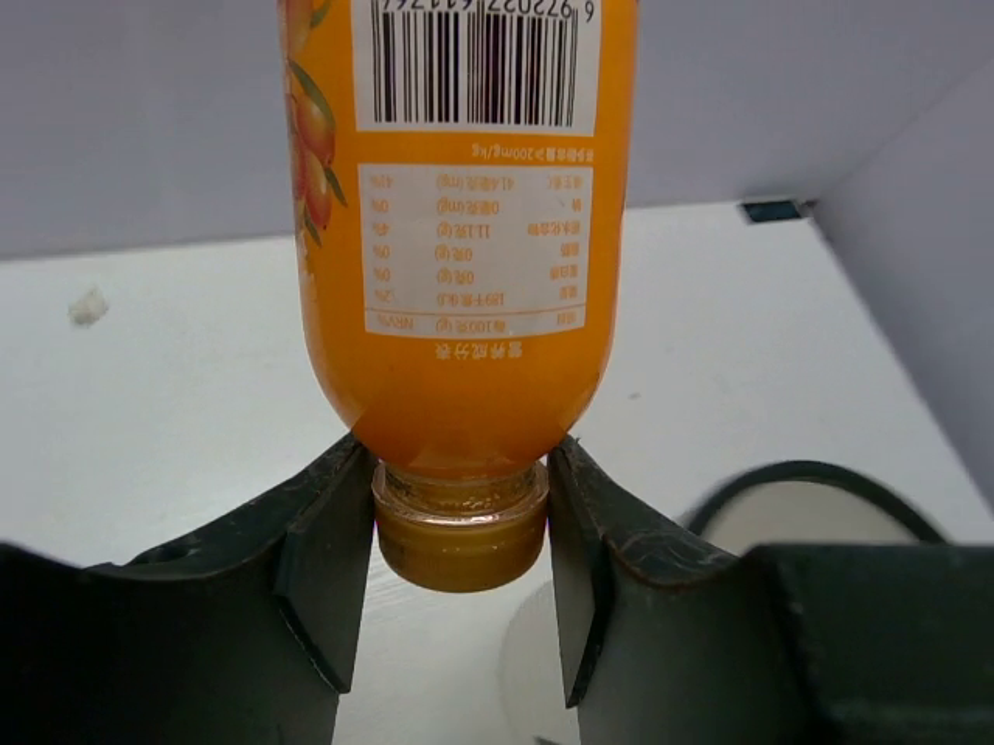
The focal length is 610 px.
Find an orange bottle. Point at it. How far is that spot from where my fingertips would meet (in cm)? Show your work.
Where the fingertips would meet: at (463, 447), depth ≈ 14.9 cm
Orange bottle: at (460, 124), depth ≈ 8.6 cm
Forward = object depth - fingertip depth = 8.6 - 14.9 = -6.3 cm
Right of the fingertips ≈ 0.2 cm
Down from the fingertips ≈ -5.2 cm
Straight-line distance = √(forward² + right² + down²) = √((-6.3)² + 0.2² + (-5.2)²) = 8.2 cm
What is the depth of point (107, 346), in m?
0.450
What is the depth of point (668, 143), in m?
0.602
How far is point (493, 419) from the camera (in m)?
0.103
